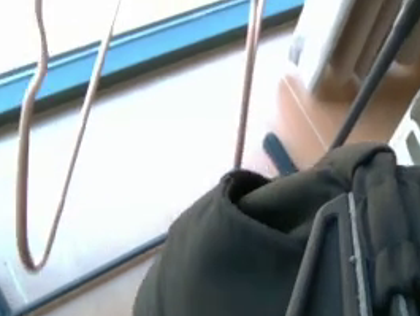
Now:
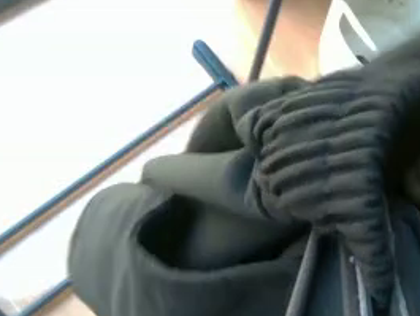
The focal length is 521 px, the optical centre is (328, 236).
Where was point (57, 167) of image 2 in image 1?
[122, 234]
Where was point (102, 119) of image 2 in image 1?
[171, 196]
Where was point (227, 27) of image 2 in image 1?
[298, 128]
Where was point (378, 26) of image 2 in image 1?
out of view
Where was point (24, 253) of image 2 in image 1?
[74, 311]
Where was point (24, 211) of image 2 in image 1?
[83, 272]
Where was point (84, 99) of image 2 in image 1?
[159, 175]
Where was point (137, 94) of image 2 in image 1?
[207, 177]
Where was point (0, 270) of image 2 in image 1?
out of view
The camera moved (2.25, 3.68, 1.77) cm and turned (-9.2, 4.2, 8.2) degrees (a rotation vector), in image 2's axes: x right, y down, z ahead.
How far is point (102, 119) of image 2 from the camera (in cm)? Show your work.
In image 1: (171, 196)
Lens distortion: small
With the camera's turn undone = (171, 196) rotated by (9.2, -4.2, -8.2) degrees = (114, 135)
Parallax in y = 135 - 119 = 16 px
Pixels from centre = 135 - 236 = -101 px
Depth = (focal length · move down - pixels from centre · move ahead) / parallax = (521 · 3.68 - (-101) · 1.77) / 16 = (1917.28 - (-178.77)) / 16 = 2096.05 / 16 = 131.0 cm
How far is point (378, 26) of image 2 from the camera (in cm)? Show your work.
In image 1: out of view, so can't triangulate
Depth ≈ 139.6 cm
